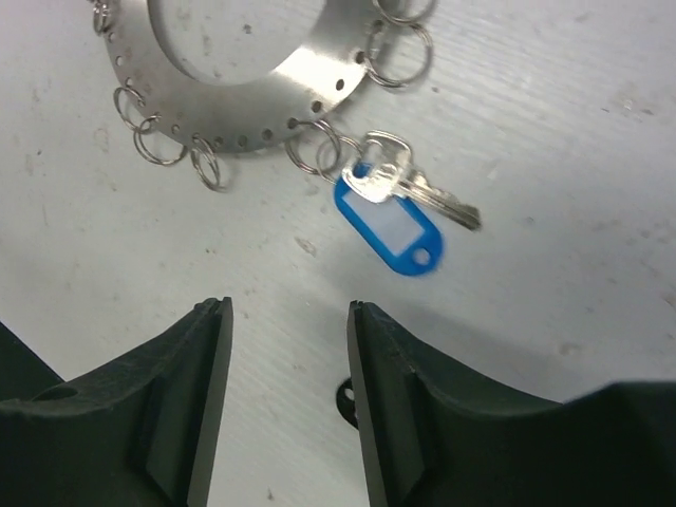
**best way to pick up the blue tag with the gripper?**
Pinch across its narrow sides, lift gently

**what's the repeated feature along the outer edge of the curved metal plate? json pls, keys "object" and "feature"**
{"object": "curved metal plate", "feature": "row of small round holes"}

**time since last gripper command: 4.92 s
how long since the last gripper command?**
4.92 s

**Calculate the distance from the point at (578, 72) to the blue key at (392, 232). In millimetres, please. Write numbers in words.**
Seventy-seven millimetres

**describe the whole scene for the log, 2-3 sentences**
A dark two-finger gripper is over a scuffed, light-coloured surface. Ahead of it is a curved metal plate with small wire rings attached, and silver key hardware with a blue tag hangs off one of them. A small black object is partly hidden behind the right finger.

